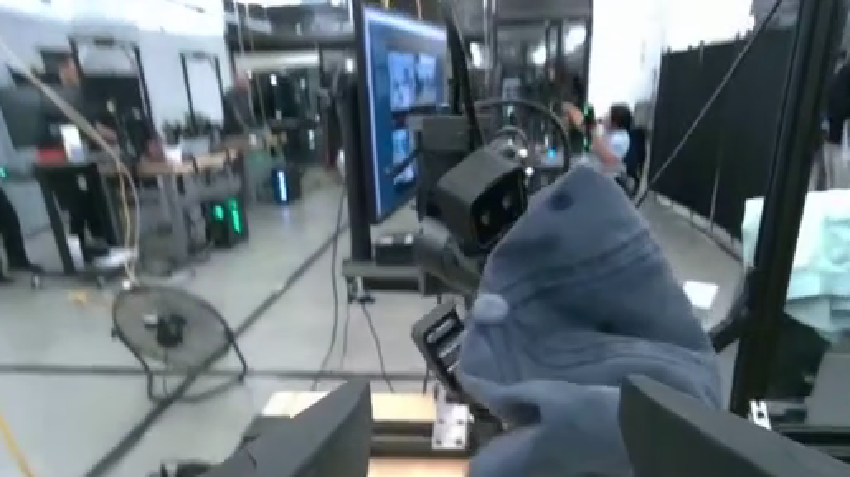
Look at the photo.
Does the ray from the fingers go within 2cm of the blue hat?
Nope
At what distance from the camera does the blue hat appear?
19.5cm
